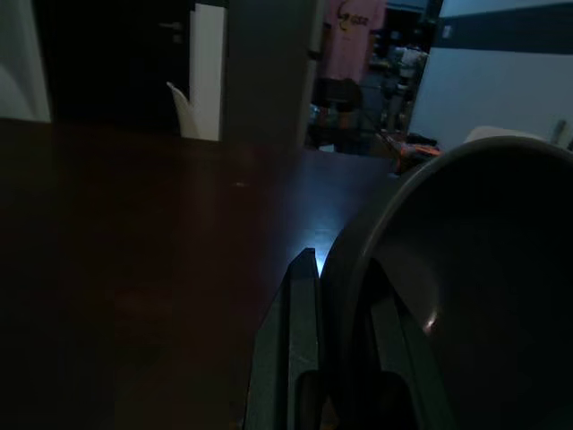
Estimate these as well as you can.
Work out which of the spot at pixel [142, 309] and the spot at pixel [533, 296] is closer to the camera.
The spot at pixel [533, 296] is the nearer one.
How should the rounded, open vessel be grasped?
Pinch its rim firmly between the jaws.
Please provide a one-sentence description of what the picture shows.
A gripper is positioned at the rim of a dark, rounded, open vessel above a dark brown tabletop, with a door, a pink shirt and assorted clutter in the background.
Which of the spot at pixel [335, 201] and the bowl at [465, 268] is at the front, depth-wise?
Closer: the bowl at [465, 268]
What's the camera depth reading for the spot at pixel [385, 212]?
It's about 7.6 cm away.
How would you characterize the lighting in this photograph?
Very dim and underexposed.
